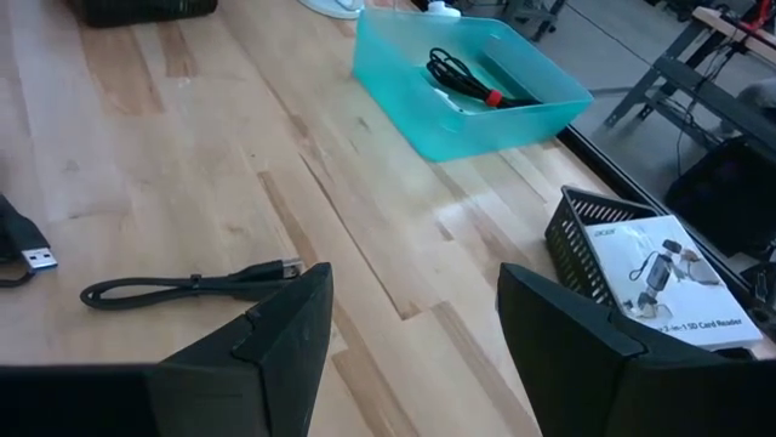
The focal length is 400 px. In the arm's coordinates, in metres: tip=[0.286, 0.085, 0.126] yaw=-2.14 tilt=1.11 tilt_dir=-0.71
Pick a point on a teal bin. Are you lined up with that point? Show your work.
Teal bin: pixel (449, 134)
Where the gripper would land if lowered vertically: (332, 425)
Offset right in the picture ≈ 0.082 m
Offset up in the picture ≈ 0.245 m
Picture right, in the arm's axes = (cos(yaw), sin(yaw)) = (cos(-2.14), sin(-2.14)) = (-0.539, -0.842)
Picture up, in the arm's axes = (-sin(yaw), cos(yaw)) = (0.842, -0.539)
Move = offset right × picture right + offset up × picture up = 0.082 × (-0.539, -0.842) + 0.245 × (0.842, -0.539) = (0.162, -0.201) m
Target = tip + move = (0.286, 0.085) + (0.162, -0.201) = (0.448, -0.116) m
Length of the move = √(0.162² + (-0.201)²) = 0.258 m
Lined up (within 0.02 m)? 0.258 ≥ 0.02, so no
